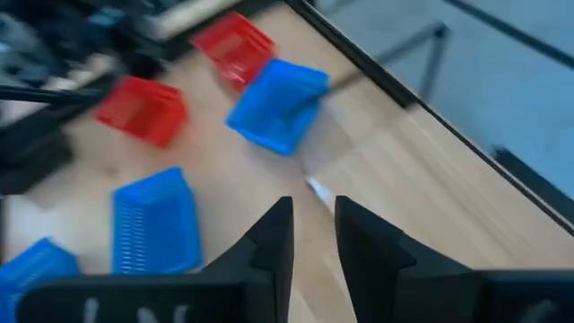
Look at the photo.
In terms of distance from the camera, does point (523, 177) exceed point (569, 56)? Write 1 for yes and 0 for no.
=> 0
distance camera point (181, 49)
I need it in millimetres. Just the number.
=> 680
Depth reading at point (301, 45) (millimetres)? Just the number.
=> 599
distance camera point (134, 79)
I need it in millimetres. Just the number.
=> 566
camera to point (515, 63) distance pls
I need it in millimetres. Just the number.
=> 1440
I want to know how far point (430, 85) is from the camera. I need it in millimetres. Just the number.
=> 1482
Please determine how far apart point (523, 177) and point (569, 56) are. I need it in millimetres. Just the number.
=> 1558
